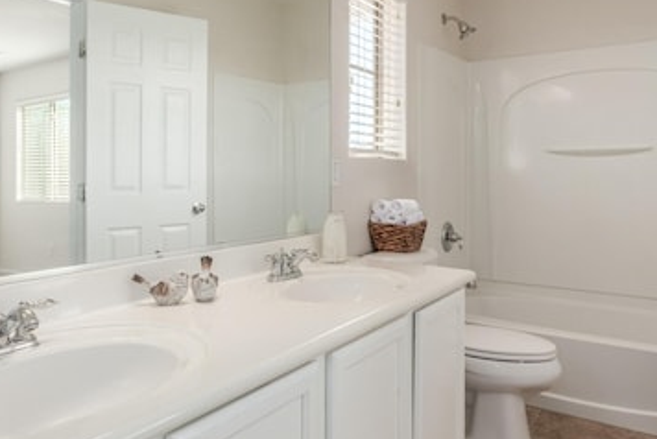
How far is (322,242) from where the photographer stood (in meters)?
2.06

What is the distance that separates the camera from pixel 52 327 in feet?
3.62

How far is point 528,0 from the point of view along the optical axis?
313cm

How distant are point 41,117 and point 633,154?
9.68 feet

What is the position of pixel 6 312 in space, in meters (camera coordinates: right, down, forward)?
(-0.67, 0.19, 1.05)

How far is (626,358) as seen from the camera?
2.38 m

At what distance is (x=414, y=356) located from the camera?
155 cm

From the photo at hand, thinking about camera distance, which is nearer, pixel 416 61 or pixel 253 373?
pixel 253 373

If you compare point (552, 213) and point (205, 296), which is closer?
point (205, 296)

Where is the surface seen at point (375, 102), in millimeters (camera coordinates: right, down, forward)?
(221, -561, 2439)

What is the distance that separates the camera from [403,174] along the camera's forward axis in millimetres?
2661

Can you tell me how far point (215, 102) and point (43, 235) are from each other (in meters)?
0.67

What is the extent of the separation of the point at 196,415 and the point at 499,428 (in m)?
1.73

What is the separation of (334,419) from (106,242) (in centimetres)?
70

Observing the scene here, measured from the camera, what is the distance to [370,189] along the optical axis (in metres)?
2.39

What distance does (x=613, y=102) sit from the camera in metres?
2.94

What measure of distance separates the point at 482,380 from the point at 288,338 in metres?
1.33

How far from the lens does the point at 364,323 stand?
48.7 inches

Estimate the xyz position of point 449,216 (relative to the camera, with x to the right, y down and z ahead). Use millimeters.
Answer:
(718, -22, 3126)

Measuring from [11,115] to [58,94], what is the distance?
130mm

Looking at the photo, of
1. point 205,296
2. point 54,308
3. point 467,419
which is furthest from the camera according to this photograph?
point 467,419

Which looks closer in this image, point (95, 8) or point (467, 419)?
point (95, 8)

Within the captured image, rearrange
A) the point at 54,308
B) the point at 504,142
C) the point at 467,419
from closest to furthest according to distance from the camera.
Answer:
the point at 54,308
the point at 467,419
the point at 504,142
